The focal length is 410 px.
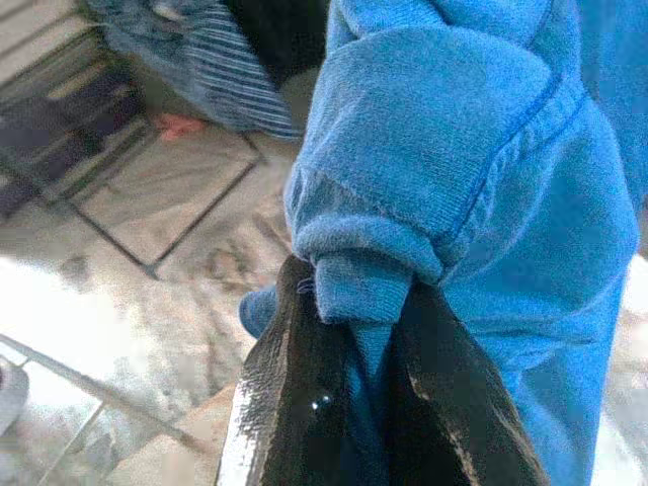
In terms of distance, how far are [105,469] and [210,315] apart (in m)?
0.390

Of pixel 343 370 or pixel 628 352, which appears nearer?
pixel 343 370

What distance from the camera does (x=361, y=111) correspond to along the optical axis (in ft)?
0.242

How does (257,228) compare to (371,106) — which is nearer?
(371,106)

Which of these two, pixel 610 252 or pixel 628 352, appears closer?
pixel 610 252

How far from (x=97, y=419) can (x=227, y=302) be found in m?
0.397

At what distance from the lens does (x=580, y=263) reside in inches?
3.73

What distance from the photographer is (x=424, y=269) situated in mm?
67

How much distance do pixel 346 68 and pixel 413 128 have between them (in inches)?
0.95

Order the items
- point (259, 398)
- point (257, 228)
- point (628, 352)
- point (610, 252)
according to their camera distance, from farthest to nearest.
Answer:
point (257, 228) > point (628, 352) > point (610, 252) > point (259, 398)

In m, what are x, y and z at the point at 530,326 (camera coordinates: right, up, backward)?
(0.051, -0.021, -0.101)

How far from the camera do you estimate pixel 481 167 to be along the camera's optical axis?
67 millimetres

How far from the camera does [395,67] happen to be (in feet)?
0.249

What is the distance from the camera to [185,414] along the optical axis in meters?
0.903

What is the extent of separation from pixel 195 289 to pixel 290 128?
0.538m

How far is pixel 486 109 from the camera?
0.071 metres

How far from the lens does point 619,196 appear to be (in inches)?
3.58

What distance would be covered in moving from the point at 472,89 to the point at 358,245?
0.036m

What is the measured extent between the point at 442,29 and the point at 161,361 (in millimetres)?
1073

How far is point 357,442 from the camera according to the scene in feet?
0.217

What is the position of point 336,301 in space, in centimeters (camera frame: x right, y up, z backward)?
(0.2, -0.9, -6.4)

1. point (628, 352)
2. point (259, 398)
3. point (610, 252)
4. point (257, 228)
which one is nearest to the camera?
point (259, 398)

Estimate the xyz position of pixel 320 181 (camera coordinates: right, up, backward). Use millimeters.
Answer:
(-1, 11, -73)
